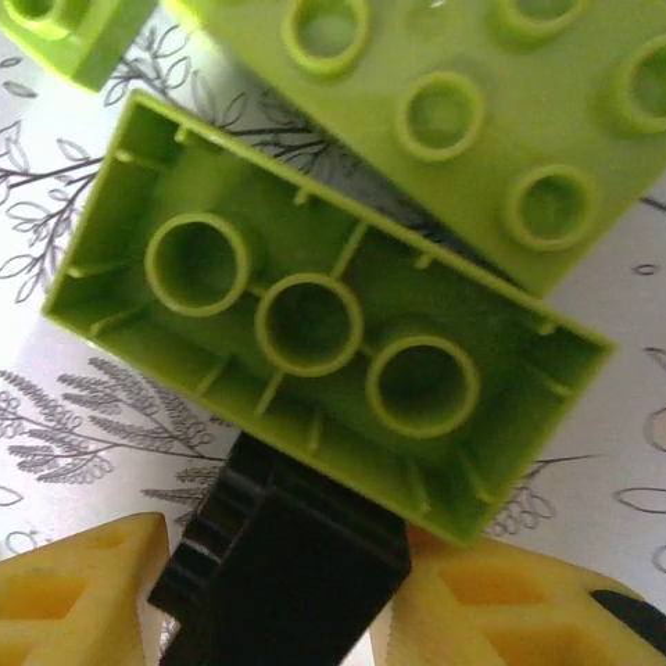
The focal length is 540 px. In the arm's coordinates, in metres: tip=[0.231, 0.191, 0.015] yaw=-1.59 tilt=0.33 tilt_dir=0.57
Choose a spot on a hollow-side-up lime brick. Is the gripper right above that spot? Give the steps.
Hollow-side-up lime brick: pixel (323, 333)
Going straight down, the gripper lands at: (264, 538)
Error right in the picture ≈ 0.010 m
Error up in the picture ≈ 0.037 m
Picture right, in the arm's axes = (cos(yaw), sin(yaw)) = (cos(-1.59), sin(-1.59)) = (-0.019, -1.000)
Picture up, in the arm's axes = (-sin(yaw), cos(yaw)) = (1.000, -0.019)
Move = error right * picture right + error up * picture up = 0.010 * (-0.019, -1.000) + 0.037 * (1.000, -0.019) = (0.037, -0.011) m
Target = tip + move = (0.231, 0.191) + (0.037, -0.011) = (0.268, 0.180) m
Length of the move = sqrt(0.037^2 + (-0.011)^2) = 0.039 m
Lined up (within 0.02 m)? 0.039 >= 0.02, so no
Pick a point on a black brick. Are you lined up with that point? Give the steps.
Black brick: pixel (289, 597)
Going straight down, the gripper lands at: (264, 538)
Error right in the picture ≈ 0.007 m
Error up in the picture ≈ 0.006 m, ignoring height (the point only appears below the landing spot because of the viewpoint)
Picture right, in the arm's axes = (cos(yaw), sin(yaw)) = (cos(-1.59), sin(-1.59)) = (-0.019, -1.000)
Picture up, in the arm's axes = (-sin(yaw), cos(yaw)) = (1.000, -0.019)
Move = error right * picture right + error up * picture up = 0.007 * (-0.019, -1.000) + 0.006 * (1.000, -0.019) = (0.006, -0.007) m
Target = tip + move = (0.231, 0.191) + (0.006, -0.007) = (0.237, 0.184) m
Length of the move = sqrt(0.006^2 + (-0.007)^2) = 0.009 m
Lined up (within 0.02 m)? 0.009 < 0.02, so yes
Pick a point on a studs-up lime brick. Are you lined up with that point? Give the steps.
Studs-up lime brick: pixel (476, 111)
Going straight down, the gripper lands at: (264, 538)
Error right in the picture ≈ 0.028 m
Error up in the picture ≈ 0.065 m
Picture right, in the arm's axes = (cos(yaw), sin(yaw)) = (cos(-1.59), sin(-1.59)) = (-0.019, -1.000)
Picture up, in the arm's axes = (-sin(yaw), cos(yaw)) = (1.000, -0.019)
Move = error right * picture right + error up * picture up = 0.028 * (-0.019, -1.000) + 0.065 * (1.000, -0.019) = (0.064, -0.029) m
Target = tip + move = (0.231, 0.191) + (0.064, -0.029) = (0.295, 0.162) m
Length of the move = sqrt(0.064^2 + (-0.029)^2) = 0.070 m
Lined up (within 0.02 m)? 0.070 >= 0.02, so no
